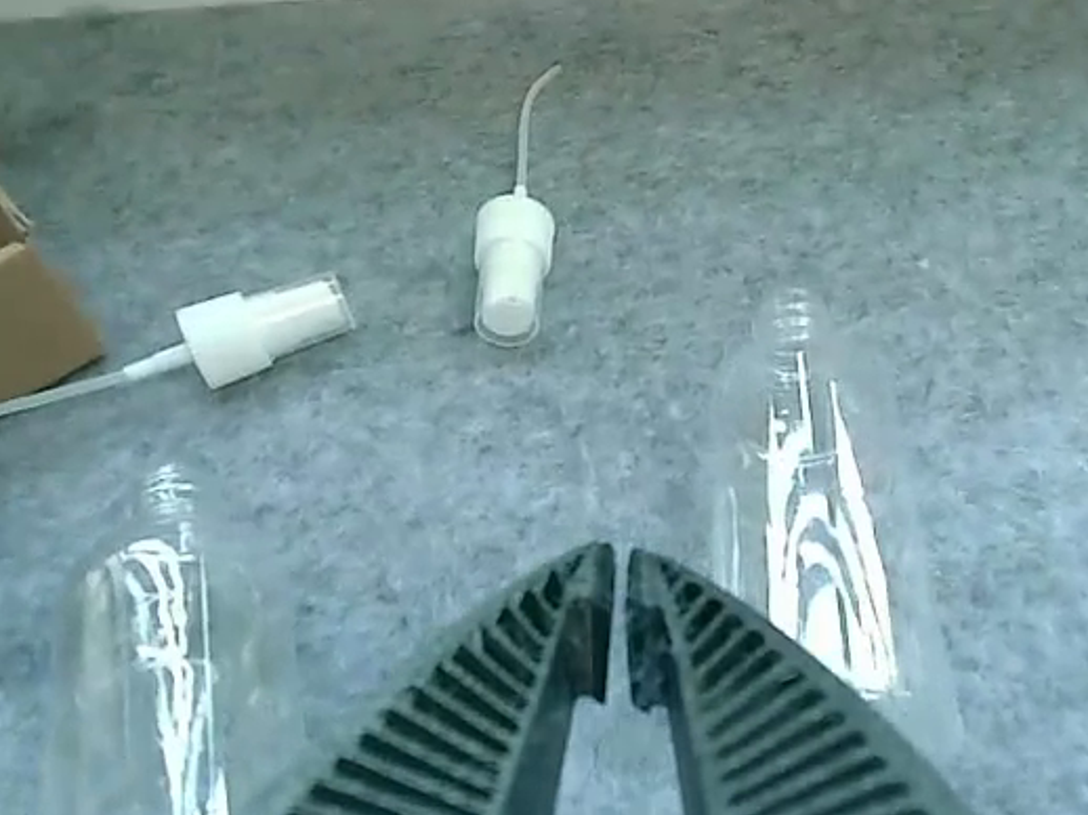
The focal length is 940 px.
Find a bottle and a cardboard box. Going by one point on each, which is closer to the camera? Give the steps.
Bottle: pixel (816, 545), depth ≈ 21.1 cm
Cardboard box: pixel (45, 339), depth ≈ 25.1 cm
Depths: 21.1 < 25.1
Closer: bottle
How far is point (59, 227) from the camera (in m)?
0.312
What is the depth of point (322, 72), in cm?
36.6
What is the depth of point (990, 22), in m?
0.355
